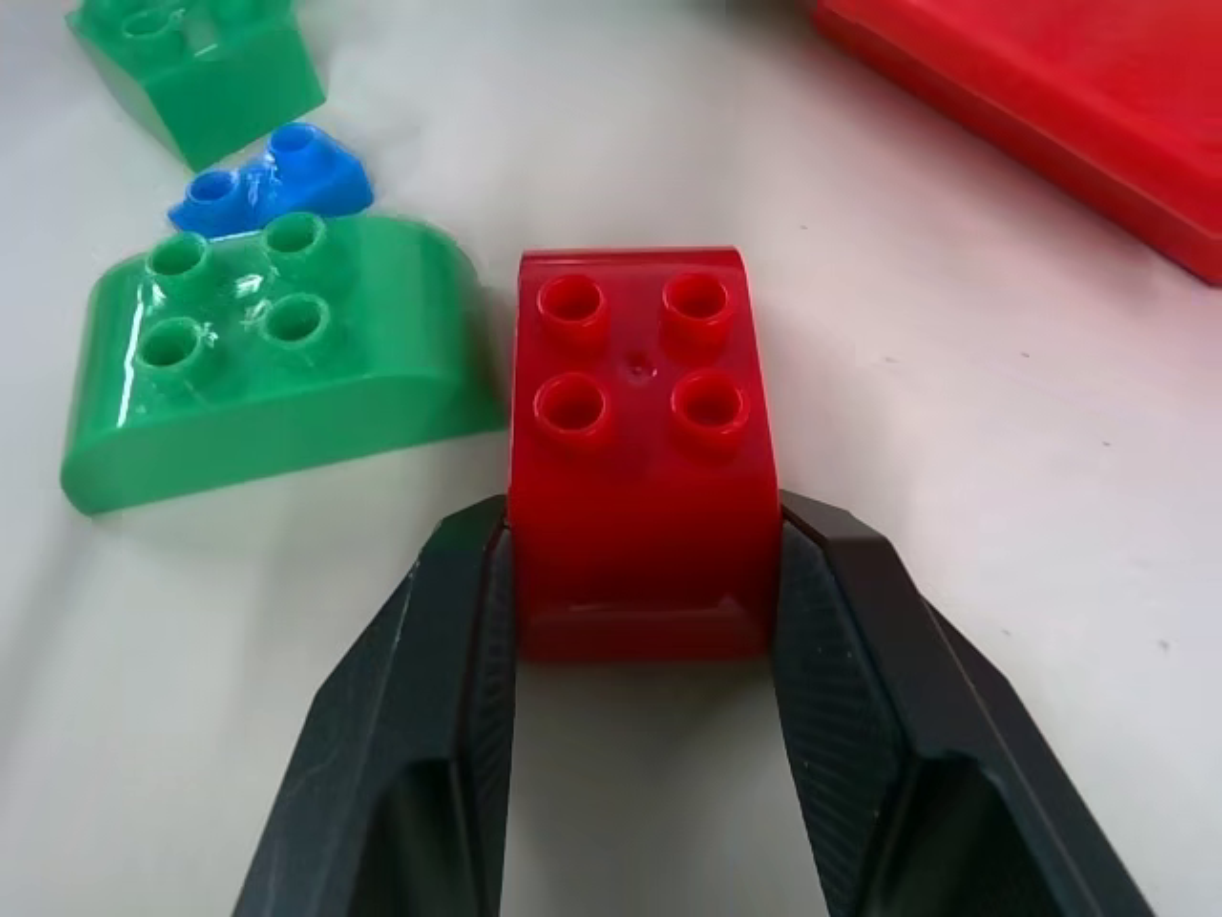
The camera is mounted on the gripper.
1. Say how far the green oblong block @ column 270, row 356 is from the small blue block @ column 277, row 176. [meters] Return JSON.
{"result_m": 0.047}
